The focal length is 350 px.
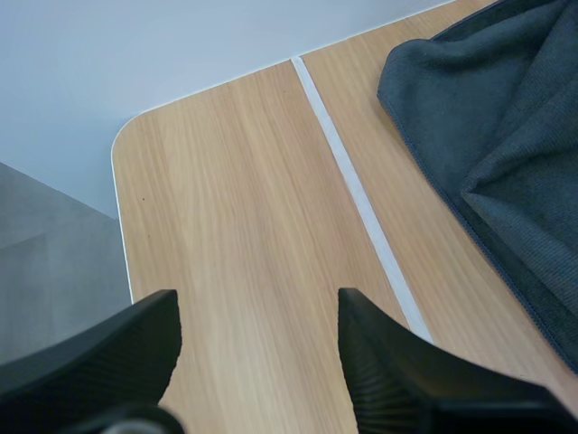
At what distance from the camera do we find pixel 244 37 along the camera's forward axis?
1.088 ft

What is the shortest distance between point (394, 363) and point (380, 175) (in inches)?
10.46

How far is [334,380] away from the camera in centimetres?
26.6

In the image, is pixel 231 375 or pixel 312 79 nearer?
pixel 231 375

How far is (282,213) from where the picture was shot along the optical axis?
31.7cm

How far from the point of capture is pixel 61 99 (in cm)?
32.4

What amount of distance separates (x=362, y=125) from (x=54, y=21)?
262 millimetres

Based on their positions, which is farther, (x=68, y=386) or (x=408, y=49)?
(x=408, y=49)

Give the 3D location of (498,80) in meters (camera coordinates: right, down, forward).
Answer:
(0.194, -0.128, 0.332)

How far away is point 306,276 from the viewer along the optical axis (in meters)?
0.296

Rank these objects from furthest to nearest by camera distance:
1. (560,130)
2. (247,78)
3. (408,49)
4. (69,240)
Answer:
(69,240)
(247,78)
(408,49)
(560,130)

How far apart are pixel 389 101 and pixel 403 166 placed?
6.6 cm

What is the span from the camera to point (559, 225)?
0.277 meters

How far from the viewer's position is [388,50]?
36.2 centimetres

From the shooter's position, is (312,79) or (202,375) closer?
(202,375)

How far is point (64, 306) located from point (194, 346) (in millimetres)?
947

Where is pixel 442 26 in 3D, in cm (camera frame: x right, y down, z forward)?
(15.3, -19.6, 36.2)

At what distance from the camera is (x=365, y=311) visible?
0.303 feet

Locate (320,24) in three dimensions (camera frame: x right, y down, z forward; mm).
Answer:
(25, -189, 347)

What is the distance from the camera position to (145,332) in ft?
0.303

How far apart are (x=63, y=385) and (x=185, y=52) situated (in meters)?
0.324

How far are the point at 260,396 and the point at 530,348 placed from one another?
20.4 cm

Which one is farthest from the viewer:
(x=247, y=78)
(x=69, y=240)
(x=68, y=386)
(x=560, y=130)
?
(x=69, y=240)
